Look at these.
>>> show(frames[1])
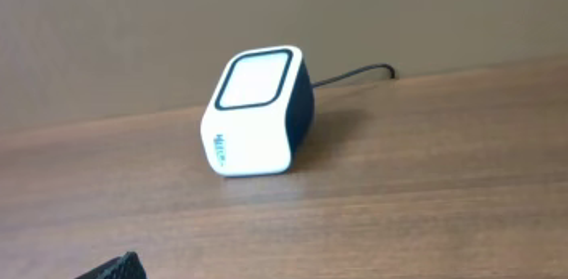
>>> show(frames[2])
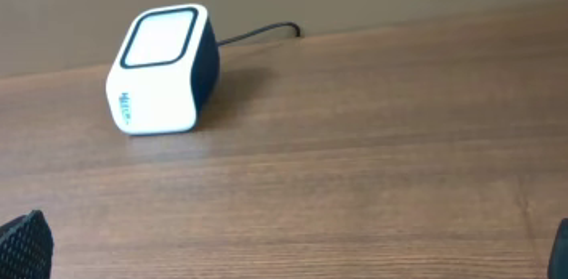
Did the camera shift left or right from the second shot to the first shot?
left
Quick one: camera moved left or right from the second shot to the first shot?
left
